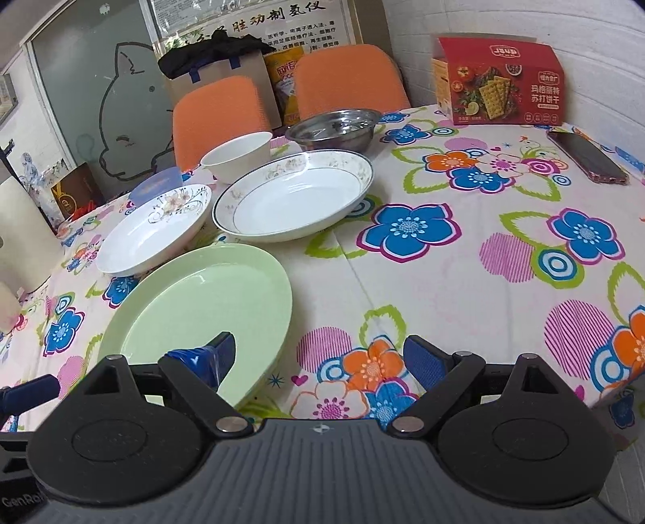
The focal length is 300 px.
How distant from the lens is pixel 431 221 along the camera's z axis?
264mm

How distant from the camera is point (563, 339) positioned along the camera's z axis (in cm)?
14.4

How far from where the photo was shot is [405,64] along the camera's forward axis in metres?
1.104

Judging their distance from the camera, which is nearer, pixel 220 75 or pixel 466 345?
pixel 466 345

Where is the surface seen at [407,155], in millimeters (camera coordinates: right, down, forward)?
(115, -148, 381)

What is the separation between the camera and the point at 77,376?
0.210 meters

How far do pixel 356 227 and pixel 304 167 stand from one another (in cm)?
14.2

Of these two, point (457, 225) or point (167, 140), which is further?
point (167, 140)

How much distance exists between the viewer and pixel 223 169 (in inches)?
15.51

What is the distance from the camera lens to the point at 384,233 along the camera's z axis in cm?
26.6

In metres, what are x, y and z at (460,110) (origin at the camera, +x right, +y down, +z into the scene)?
(0.230, -0.256, 0.418)

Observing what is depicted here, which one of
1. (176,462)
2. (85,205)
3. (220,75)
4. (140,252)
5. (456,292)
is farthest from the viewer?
(85,205)

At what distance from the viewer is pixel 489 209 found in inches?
10.09

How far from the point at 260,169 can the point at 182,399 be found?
1.148 feet

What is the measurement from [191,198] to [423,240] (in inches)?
12.64

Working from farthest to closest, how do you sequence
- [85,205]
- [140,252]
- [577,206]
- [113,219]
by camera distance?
[85,205] → [113,219] → [140,252] → [577,206]

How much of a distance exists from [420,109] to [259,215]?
42.5cm

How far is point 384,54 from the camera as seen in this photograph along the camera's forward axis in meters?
0.859

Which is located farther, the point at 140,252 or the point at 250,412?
the point at 140,252

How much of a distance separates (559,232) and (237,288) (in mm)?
297

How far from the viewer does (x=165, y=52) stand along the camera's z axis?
1.055 m

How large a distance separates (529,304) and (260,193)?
1.040 feet

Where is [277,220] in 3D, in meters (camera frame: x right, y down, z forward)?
(-0.049, -0.047, 0.323)
